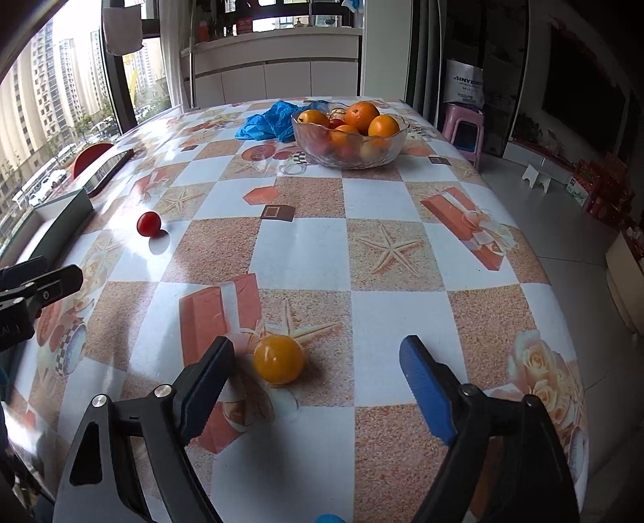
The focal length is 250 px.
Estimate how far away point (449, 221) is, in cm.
18.2
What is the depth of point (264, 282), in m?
0.149
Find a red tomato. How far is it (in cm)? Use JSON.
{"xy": [148, 225], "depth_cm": 17.2}
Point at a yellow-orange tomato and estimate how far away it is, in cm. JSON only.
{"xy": [278, 358], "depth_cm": 10.1}
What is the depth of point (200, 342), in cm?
12.2
